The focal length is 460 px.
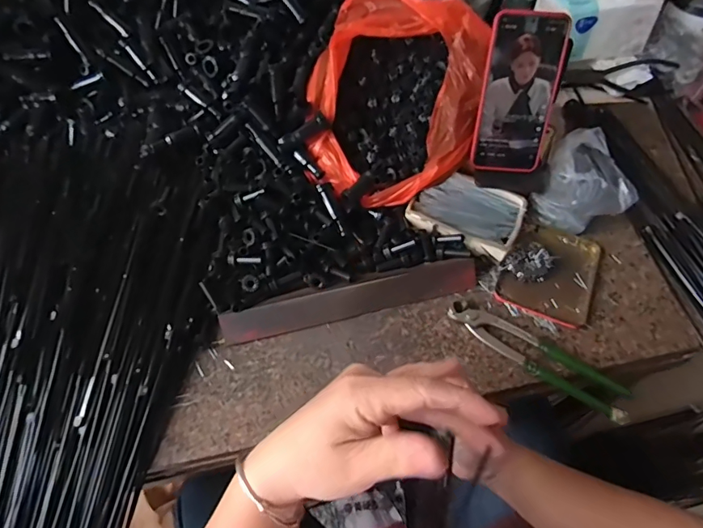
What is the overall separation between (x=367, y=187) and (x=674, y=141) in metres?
0.449

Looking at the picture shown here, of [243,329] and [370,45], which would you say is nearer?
[243,329]

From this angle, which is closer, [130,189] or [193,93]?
[130,189]

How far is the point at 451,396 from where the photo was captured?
0.241 meters

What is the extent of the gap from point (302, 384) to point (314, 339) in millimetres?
50

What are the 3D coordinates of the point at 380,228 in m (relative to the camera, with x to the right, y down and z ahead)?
(0.035, -0.042, 0.555)

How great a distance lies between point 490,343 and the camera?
499mm

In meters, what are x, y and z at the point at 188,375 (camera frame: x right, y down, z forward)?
(-0.170, 0.116, 0.484)

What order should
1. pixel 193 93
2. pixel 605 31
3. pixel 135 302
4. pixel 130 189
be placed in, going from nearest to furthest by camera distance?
pixel 135 302 < pixel 130 189 < pixel 193 93 < pixel 605 31

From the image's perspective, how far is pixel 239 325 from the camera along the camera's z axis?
19.37 inches

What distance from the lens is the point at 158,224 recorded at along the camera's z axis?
0.514 m

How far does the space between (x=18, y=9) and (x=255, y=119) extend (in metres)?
0.348

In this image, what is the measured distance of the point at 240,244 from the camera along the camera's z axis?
0.530 metres

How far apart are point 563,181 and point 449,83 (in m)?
0.183

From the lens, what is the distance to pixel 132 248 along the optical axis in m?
0.498

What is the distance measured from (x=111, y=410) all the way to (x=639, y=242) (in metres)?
0.615

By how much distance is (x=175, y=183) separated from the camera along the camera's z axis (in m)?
0.546

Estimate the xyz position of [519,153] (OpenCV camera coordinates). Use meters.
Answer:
(0.194, -0.127, 0.537)

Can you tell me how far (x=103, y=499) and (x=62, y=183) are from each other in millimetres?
332

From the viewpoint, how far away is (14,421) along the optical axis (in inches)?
16.41

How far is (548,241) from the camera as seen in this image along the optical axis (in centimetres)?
56.6

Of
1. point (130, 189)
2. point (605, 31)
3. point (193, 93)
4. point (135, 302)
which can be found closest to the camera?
point (135, 302)

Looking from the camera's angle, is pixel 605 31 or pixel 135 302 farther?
pixel 605 31
